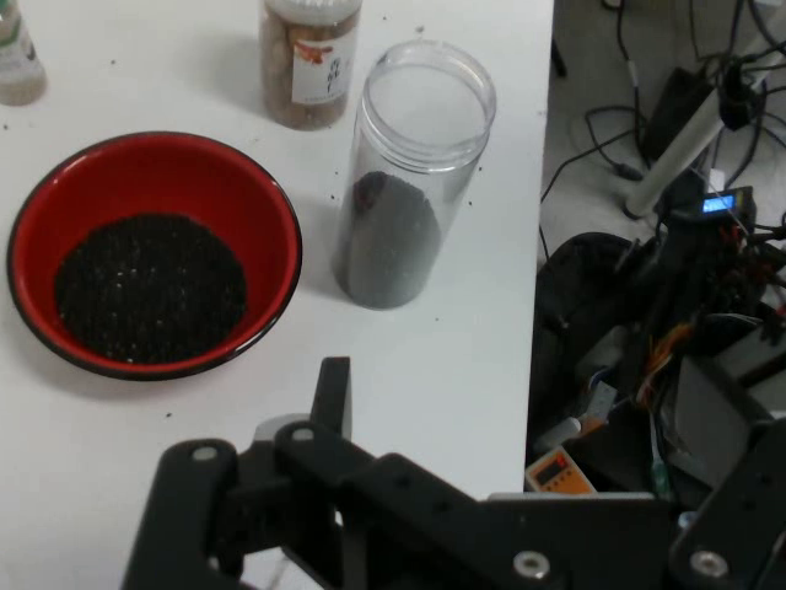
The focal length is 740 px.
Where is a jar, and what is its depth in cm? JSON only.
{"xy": [426, 110], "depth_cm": 33.7}
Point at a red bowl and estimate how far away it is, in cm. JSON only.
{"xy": [192, 177], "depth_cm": 46.4}
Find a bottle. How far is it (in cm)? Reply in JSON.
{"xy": [22, 76], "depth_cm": 49.1}
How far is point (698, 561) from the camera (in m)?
0.095
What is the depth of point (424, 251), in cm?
42.6
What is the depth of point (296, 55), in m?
0.468
